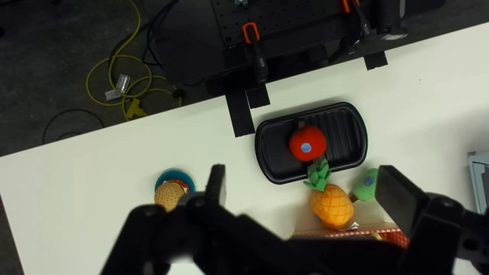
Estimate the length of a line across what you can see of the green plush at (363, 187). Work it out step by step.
True span ≈ 6.8 cm
Endpoints: (362, 201), (366, 172)
Apparent span = √((366 - 362)² + (201 - 172)²) = 29 px
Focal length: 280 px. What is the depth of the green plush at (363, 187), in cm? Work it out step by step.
Depth = focal length × true span / apparent span = 280 × 6.8 / 29 = 65.7 cm
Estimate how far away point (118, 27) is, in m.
1.492
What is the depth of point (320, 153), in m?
0.613
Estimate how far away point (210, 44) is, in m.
0.582
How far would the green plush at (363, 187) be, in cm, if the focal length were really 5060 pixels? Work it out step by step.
Depth = focal length × true span / apparent span = 5060 × 6.8 / 29 = 1186.5 cm
